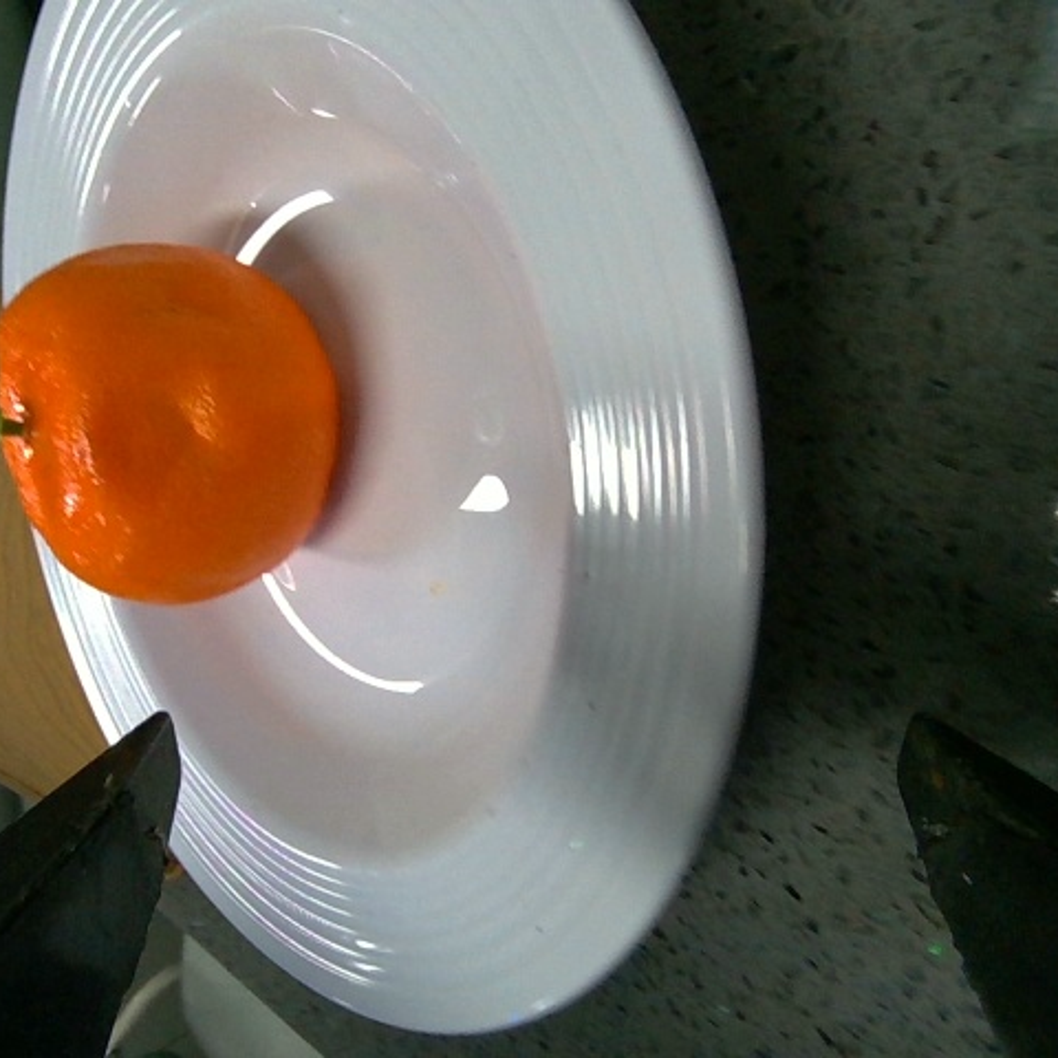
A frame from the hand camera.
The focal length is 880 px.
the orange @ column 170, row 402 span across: 62 mm
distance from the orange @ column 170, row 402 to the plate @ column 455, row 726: 79 mm
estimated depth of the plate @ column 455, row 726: 169 mm
